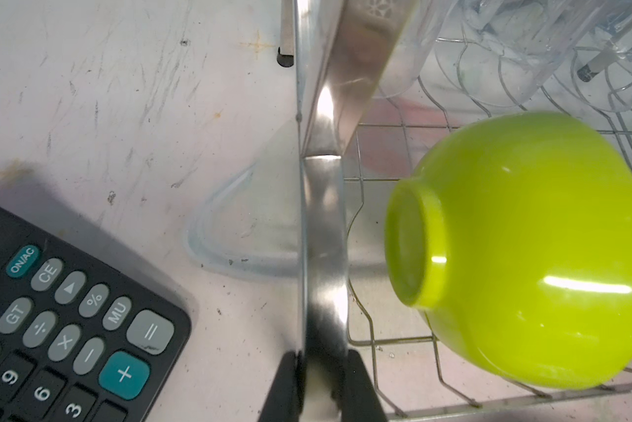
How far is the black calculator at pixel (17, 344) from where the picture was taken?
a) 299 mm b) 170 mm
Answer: b
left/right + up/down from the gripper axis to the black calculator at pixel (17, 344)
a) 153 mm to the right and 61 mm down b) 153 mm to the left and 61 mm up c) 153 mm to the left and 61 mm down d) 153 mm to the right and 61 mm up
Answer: c
